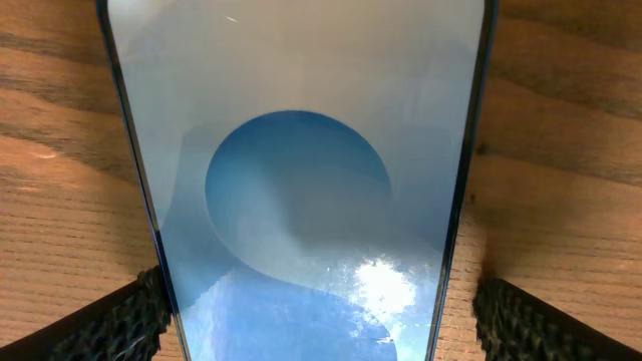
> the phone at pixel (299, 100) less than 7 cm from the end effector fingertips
Yep.
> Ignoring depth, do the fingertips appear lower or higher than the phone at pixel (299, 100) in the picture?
Lower.
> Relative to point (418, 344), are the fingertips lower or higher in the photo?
Higher.
